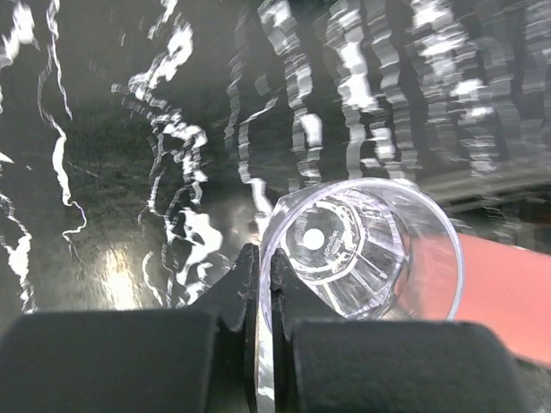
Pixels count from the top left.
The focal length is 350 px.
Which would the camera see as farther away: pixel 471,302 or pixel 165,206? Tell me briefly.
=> I'd go with pixel 165,206.
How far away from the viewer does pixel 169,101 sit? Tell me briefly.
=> Pixel 169,101 sits about 270 millimeters away.
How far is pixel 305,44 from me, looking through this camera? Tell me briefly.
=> The camera is 305 millimeters from pixel 305,44.
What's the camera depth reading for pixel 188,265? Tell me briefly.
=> Its depth is about 272 millimeters.
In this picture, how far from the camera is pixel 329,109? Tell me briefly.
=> It's roughly 310 millimeters from the lens.
